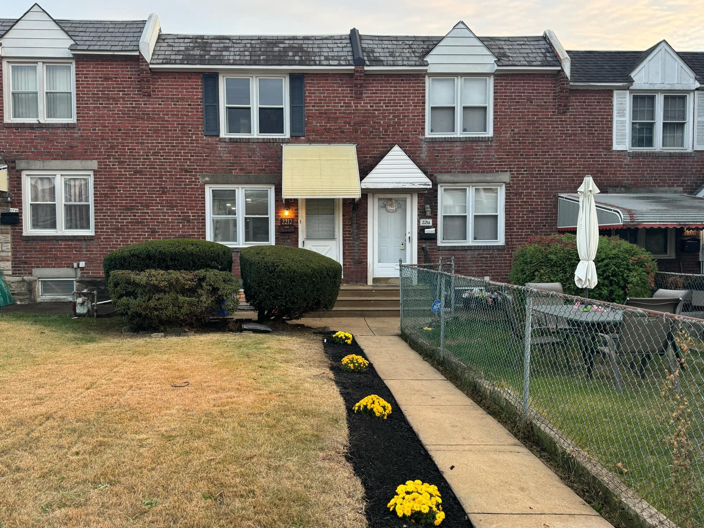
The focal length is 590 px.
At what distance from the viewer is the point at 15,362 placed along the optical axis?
7729 mm

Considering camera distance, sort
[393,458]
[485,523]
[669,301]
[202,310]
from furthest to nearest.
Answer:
[202,310]
[669,301]
[393,458]
[485,523]

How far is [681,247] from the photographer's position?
15952 mm

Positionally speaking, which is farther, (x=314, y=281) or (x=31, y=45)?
(x=31, y=45)

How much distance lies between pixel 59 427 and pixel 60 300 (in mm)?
11080

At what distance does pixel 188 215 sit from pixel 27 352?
7.27m

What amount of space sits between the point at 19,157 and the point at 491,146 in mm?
12266

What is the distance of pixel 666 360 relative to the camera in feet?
19.4

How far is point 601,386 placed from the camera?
5.51 m

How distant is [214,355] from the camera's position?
325 inches

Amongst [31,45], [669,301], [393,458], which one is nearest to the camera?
[393,458]

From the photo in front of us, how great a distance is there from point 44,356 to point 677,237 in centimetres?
1521

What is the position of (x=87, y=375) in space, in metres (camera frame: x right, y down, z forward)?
(-3.20, 1.34, 6.97)

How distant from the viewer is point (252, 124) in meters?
15.5

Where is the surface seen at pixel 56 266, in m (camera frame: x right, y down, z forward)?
(-7.62, 0.05, 14.92)

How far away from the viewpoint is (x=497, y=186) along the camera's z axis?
16.0 m

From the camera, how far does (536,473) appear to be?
4449 mm

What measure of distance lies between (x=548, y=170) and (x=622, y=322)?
417 inches

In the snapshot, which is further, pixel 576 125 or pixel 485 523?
pixel 576 125

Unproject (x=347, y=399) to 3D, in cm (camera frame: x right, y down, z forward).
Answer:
(-5, 147, 635)

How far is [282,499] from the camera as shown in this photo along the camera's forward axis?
369 centimetres

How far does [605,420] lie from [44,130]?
1487 centimetres

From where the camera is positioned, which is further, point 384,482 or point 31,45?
point 31,45
